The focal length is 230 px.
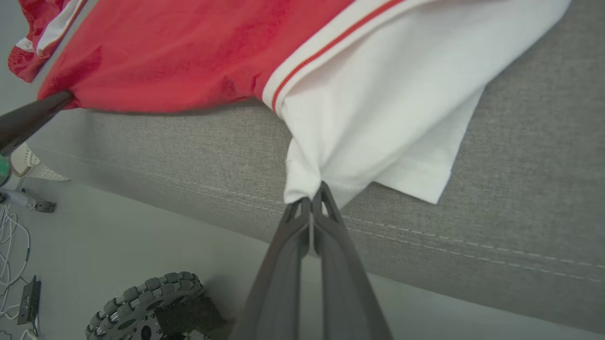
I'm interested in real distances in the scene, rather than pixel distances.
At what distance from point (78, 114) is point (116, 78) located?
5.88 inches

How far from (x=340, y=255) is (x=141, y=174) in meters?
0.240

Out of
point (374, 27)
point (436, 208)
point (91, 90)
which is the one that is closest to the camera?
point (374, 27)

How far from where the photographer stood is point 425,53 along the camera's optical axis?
0.097 metres

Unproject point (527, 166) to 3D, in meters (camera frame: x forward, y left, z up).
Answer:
(0.098, -0.097, 0.001)

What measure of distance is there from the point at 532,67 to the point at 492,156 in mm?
42

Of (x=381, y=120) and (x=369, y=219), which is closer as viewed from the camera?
(x=381, y=120)

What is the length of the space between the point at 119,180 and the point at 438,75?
0.315m

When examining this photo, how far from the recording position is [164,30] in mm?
184

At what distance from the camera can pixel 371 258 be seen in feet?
0.480

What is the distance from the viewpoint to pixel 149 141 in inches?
8.48

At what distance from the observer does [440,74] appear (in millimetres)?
97

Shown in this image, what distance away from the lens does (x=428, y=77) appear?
98mm

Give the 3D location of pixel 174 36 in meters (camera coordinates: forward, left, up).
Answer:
(0.177, 0.099, 0.103)

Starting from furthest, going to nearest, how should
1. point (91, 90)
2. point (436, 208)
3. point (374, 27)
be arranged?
point (91, 90) > point (436, 208) > point (374, 27)

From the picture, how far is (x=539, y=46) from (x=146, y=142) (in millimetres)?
280

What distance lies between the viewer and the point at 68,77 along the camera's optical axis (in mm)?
218

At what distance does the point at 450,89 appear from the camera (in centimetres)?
9.6

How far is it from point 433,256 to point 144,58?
0.247 m

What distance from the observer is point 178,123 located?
19.4 cm

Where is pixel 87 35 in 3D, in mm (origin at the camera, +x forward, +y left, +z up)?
(224, 217, 136)

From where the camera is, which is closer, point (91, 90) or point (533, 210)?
point (533, 210)
